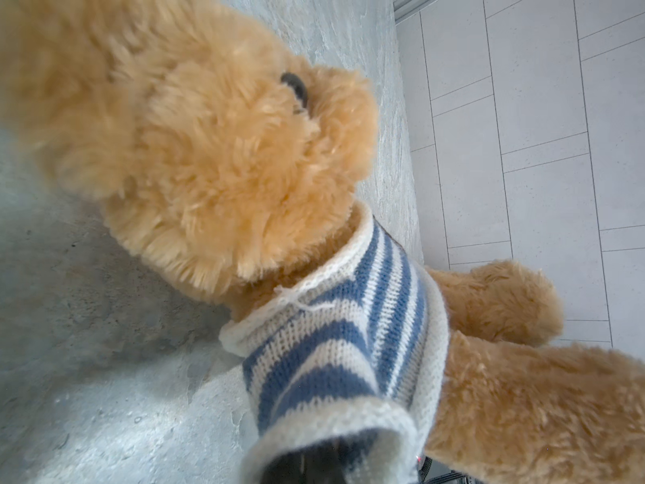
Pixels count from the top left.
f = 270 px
Estimate the depth separation of point (388, 21) relative to point (223, 399). Answer in centimetres. approximately 46.2 cm
Estimate the depth separation of point (451, 217) relative to point (375, 252). Answer in centimetres. approximately 56.4 cm
Estimate the depth separation of point (581, 37) relative to point (382, 289). Answer in centimetres. approximately 46.0 cm
